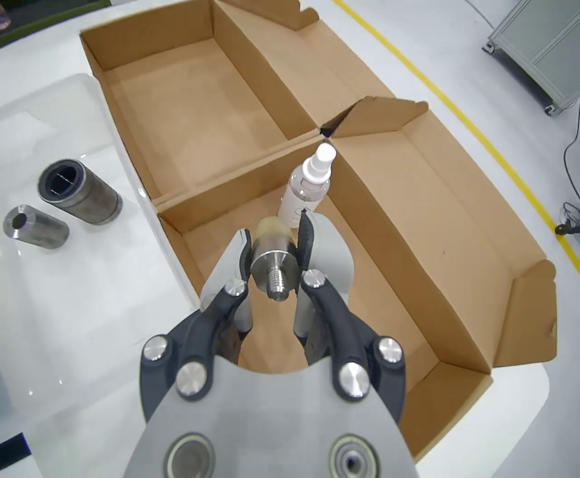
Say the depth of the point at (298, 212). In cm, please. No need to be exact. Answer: 24
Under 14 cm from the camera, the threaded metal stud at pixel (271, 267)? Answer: yes
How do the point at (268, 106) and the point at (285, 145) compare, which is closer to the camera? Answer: point at (285, 145)
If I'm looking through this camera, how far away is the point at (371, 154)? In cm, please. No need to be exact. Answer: 29
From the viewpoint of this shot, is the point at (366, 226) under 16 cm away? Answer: no
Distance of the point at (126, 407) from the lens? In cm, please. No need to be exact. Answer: 22
